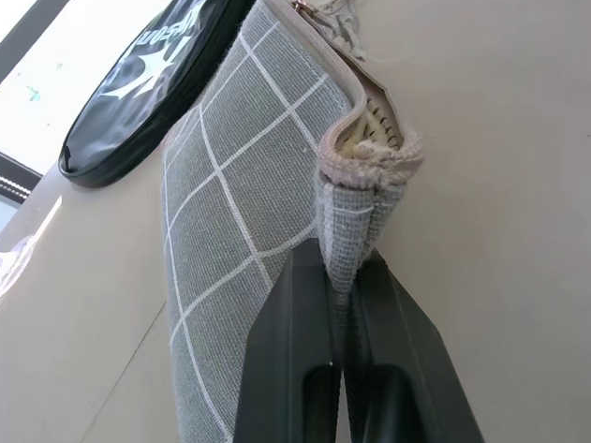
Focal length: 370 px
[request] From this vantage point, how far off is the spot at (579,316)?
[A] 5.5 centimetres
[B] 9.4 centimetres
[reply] B
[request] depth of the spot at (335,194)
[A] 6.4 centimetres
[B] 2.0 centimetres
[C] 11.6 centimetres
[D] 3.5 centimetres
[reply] A
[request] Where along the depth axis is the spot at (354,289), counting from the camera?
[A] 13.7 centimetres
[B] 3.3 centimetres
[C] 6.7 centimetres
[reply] C
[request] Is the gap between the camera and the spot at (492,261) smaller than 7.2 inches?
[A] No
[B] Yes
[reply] B
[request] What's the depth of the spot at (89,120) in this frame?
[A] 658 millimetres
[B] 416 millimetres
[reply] B
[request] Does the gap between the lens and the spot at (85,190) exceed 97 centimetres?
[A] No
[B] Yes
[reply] A
